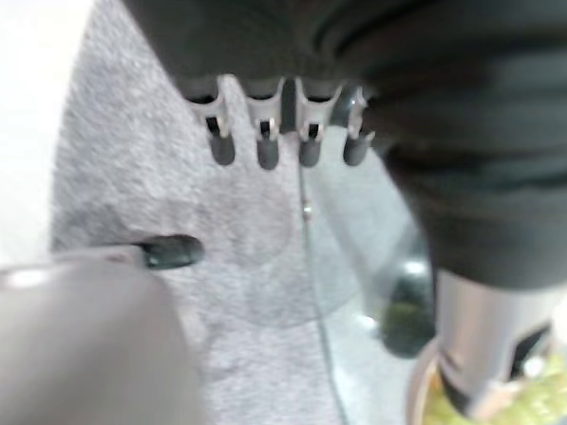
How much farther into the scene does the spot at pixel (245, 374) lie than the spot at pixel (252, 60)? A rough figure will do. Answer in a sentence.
The extra depth of the spot at pixel (245, 374) over the spot at pixel (252, 60) is 57cm.
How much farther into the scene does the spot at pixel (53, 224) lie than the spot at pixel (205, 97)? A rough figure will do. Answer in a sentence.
The extra depth of the spot at pixel (53, 224) over the spot at pixel (205, 97) is 42cm.
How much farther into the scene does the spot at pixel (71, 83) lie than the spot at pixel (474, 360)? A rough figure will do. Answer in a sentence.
The extra depth of the spot at pixel (71, 83) over the spot at pixel (474, 360) is 52cm.
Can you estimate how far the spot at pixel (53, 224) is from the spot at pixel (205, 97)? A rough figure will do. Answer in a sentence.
The spot at pixel (205, 97) and the spot at pixel (53, 224) are 57cm apart.
